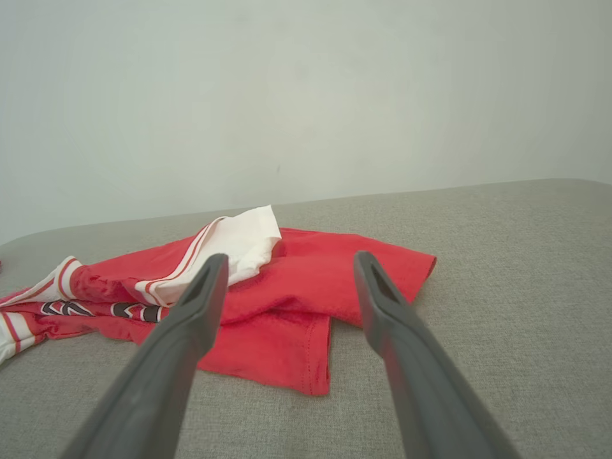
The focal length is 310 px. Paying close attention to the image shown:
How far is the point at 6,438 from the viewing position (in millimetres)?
205

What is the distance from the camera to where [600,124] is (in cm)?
58.3

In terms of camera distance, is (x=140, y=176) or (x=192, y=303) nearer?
(x=192, y=303)

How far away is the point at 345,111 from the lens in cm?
62.1

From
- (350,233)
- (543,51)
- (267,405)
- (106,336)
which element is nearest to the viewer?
(267,405)

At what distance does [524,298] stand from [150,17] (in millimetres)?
727

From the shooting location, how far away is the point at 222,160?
699 mm

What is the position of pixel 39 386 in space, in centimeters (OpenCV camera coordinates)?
(-21.1, 12.4, 23.6)

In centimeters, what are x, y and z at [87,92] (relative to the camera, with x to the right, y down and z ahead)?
(-47.4, -29.6, 65.4)

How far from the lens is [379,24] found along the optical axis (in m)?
0.543

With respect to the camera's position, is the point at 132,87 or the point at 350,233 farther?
the point at 132,87

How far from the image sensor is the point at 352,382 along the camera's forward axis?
0.673 ft

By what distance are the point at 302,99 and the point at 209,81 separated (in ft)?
0.625

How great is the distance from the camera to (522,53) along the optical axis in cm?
54.1

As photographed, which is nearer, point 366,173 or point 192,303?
point 192,303

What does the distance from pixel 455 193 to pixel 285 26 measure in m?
0.418

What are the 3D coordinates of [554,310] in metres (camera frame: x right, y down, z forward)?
(0.184, 0.060, 0.230)

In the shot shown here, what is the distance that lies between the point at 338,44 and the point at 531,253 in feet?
1.561

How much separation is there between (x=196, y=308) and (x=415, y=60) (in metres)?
0.626

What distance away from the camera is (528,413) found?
0.575 feet

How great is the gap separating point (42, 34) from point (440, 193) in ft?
2.709

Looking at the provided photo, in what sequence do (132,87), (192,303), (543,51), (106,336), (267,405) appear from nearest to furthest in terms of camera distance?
(192,303) < (267,405) < (106,336) < (543,51) < (132,87)

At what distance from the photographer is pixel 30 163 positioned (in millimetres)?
755
